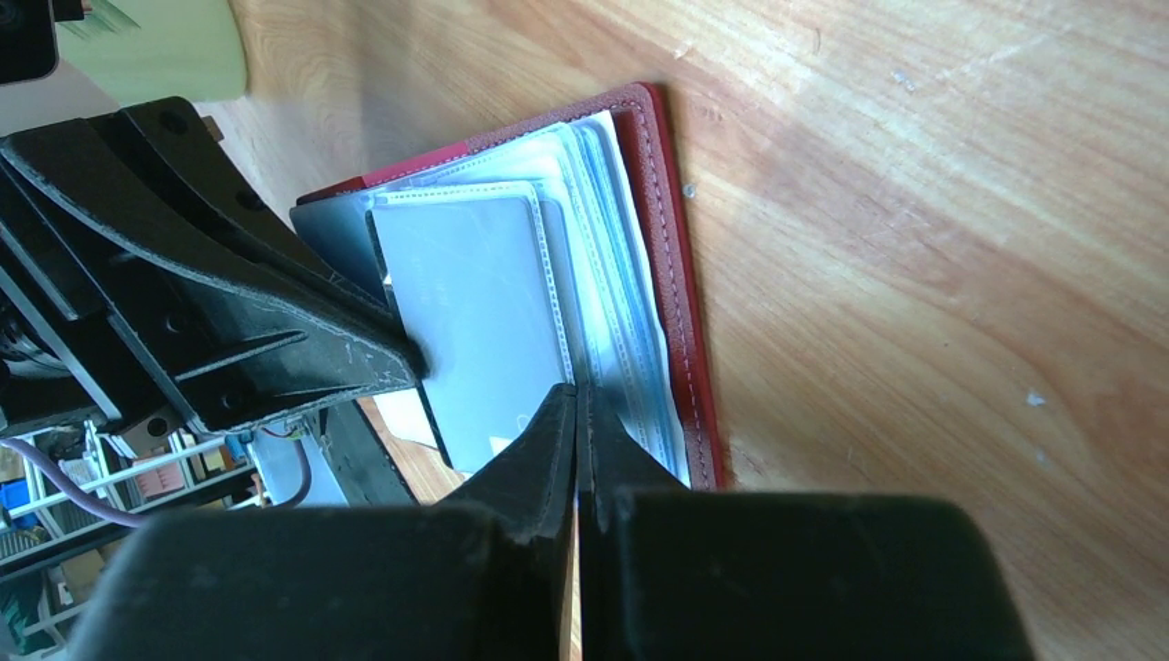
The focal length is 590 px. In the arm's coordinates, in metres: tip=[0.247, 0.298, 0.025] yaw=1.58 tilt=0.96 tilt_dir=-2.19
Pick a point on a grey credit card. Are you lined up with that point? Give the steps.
Grey credit card: at (461, 247)
Going straight down, the gripper lands at: (609, 376)
Offset right in the picture ≈ -0.029 m
Offset up in the picture ≈ 0.035 m
Picture right, in the arm's axes = (cos(yaw), sin(yaw)) = (cos(1.58), sin(1.58)) = (-0.009, 1.000)
Picture up, in the arm's axes = (-sin(yaw), cos(yaw)) = (-1.000, -0.009)
Move = offset right × picture right + offset up × picture up = -0.029 × (-0.009, 1.000) + 0.035 × (-1.000, -0.009) = (-0.035, -0.029) m
New position = tip + move = (0.247, 0.298) + (-0.035, -0.029) = (0.212, 0.269) m
Distance to move = √((-0.035)² + (-0.029)²) = 0.045 m
Lined up (within 0.02 m)? 0.045 ≥ 0.02, so no
